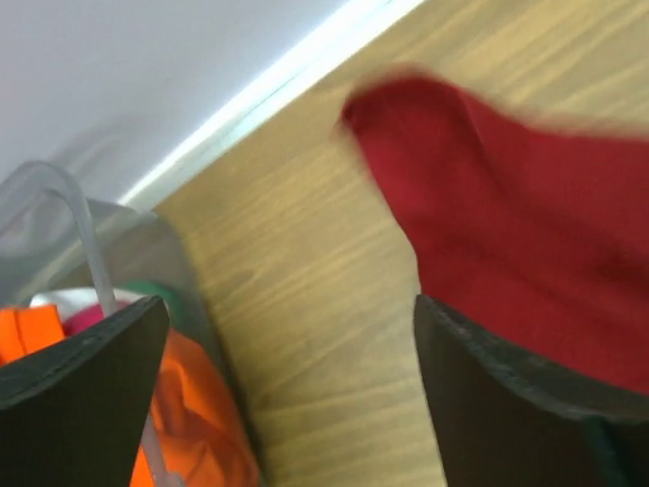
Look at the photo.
[request] Tell me the distance from the viewpoint to pixel (449,144). Measure in centimeters. Digits only.
[reply] 22.0
[request] How far does pixel (282,92) sit from pixel (76,413) in centimeters? Digits only.
[reply] 21.5
[request] I want to know how far pixel (386,429) is from the camera. Measure in centimeters. Digits only.
[reply] 24.5
[request] Next, the distance between pixel (449,144) and pixel (528,103). Measure in centimeters. Digits only.
[reply] 3.5
